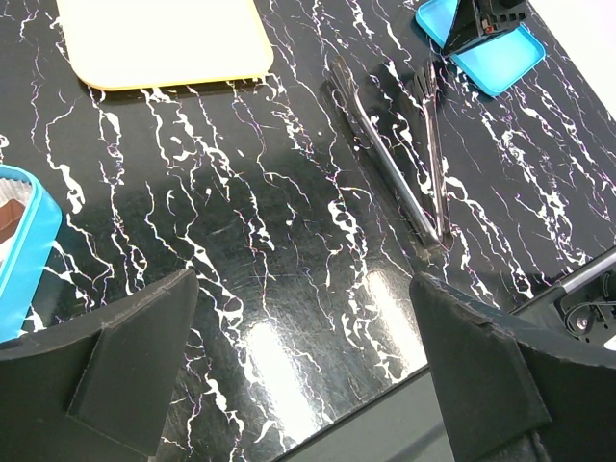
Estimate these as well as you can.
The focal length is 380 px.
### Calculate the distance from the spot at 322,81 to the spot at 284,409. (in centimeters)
around 39 centimeters

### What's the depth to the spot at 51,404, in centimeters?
around 7 centimeters

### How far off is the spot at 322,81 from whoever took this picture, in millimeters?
around 485 millimeters

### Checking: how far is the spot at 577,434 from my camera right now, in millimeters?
around 62 millimeters

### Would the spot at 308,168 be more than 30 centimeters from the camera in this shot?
yes

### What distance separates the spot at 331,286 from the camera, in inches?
around 15 inches

